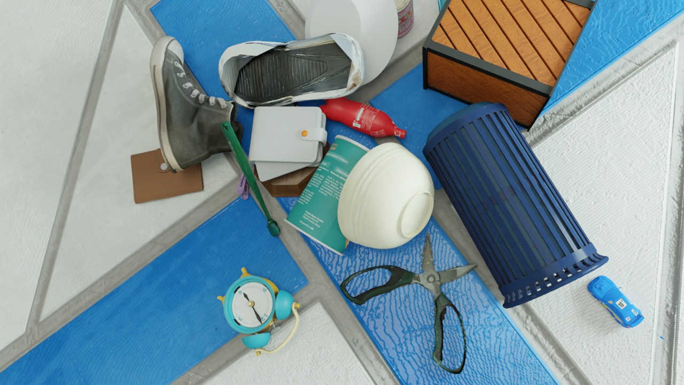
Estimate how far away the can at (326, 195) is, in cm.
71.1
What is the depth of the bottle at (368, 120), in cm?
75.7
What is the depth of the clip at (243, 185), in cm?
78.5
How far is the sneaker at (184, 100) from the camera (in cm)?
78.9
